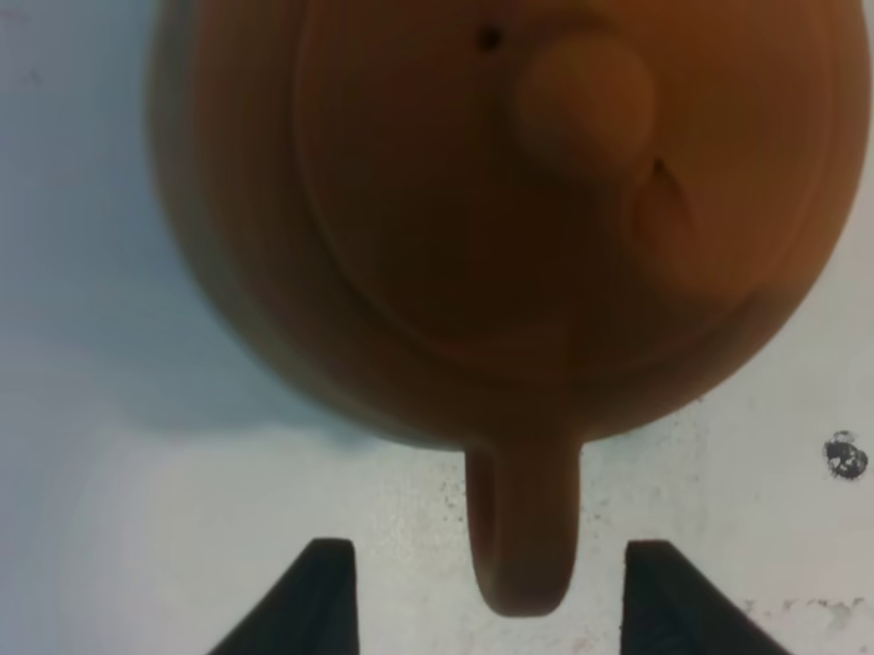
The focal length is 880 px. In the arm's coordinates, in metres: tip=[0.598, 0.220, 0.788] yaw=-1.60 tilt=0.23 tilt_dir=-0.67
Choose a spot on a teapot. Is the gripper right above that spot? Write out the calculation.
Teapot: at (498, 221)
Going straight down, the gripper lands at: (499, 571)
Error right in the image ≈ -0.004 m
Error up in the image ≈ 0.050 m
Image right, in the arm's axes = (cos(yaw), sin(yaw)) = (cos(-1.60), sin(-1.60)) = (-0.029, -1.000)
Image up, in the arm's axes = (-sin(yaw), cos(yaw)) = (1.000, -0.029)
Move = error right × image right + error up × image up = -0.004 × (-0.029, -1.000) + 0.050 × (1.000, -0.029) = (0.050, 0.003) m
Goal = tip + move = (0.598, 0.220) + (0.050, 0.003) = (0.648, 0.223) m
Length of the move = √(0.050² + 0.003²) = 0.050 m
Lined up (within 0.02 m)? 0.050 ≥ 0.02, so no
